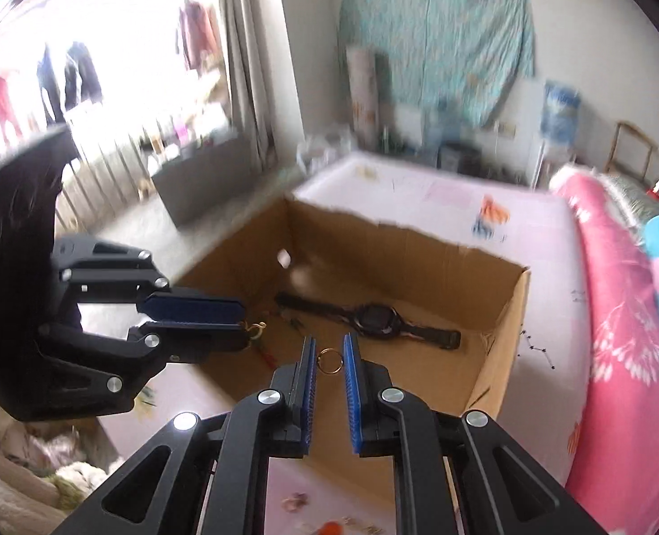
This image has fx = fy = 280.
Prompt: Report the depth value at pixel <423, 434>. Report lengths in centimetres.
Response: 5.9 cm

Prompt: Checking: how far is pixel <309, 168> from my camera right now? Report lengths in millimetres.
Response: 1538 mm

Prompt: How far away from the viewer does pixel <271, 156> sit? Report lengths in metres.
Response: 1.789 m

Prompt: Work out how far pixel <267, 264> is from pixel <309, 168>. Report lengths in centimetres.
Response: 131.1 cm

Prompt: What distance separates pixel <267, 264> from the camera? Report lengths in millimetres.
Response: 359 mm

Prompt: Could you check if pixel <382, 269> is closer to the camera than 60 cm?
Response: yep

